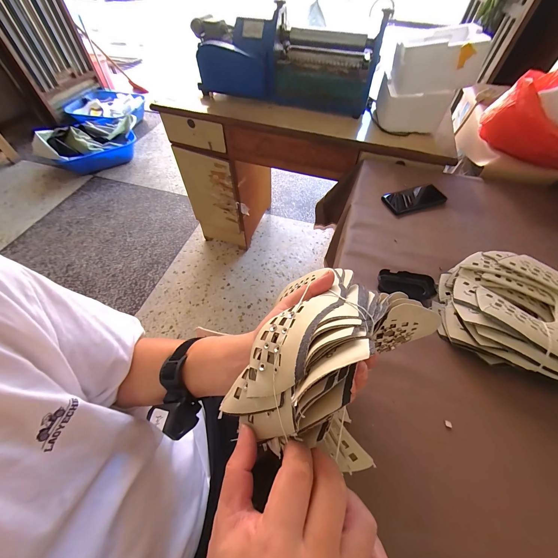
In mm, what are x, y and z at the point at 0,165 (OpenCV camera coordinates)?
(-2013, -820, 1774)

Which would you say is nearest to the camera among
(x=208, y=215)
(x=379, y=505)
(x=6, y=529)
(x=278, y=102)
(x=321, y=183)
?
(x=6, y=529)

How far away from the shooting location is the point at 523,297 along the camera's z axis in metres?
0.47

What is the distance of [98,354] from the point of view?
0.28m

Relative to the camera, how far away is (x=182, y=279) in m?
1.35

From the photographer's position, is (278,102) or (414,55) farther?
(278,102)

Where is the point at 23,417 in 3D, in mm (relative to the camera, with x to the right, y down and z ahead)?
(-204, 110, 196)

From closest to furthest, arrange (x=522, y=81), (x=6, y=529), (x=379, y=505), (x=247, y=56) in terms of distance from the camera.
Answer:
(x=6, y=529)
(x=379, y=505)
(x=522, y=81)
(x=247, y=56)

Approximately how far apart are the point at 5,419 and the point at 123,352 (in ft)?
0.41

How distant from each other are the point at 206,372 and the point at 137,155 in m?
2.26

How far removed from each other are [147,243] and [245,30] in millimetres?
1134

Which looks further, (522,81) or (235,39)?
(235,39)

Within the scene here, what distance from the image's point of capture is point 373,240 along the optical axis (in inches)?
23.48

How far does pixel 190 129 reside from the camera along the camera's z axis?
0.94 metres

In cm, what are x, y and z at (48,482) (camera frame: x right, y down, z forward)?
(-19.8, 17.4, 21.0)

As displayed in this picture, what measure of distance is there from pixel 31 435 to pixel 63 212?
76.45 inches

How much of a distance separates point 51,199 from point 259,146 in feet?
5.44

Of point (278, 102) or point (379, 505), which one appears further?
point (278, 102)

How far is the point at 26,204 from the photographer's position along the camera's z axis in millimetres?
1637

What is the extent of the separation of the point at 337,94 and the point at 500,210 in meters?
0.68

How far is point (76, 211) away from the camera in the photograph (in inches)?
63.49

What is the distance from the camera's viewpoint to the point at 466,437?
1.203 feet

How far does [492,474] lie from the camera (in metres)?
0.34
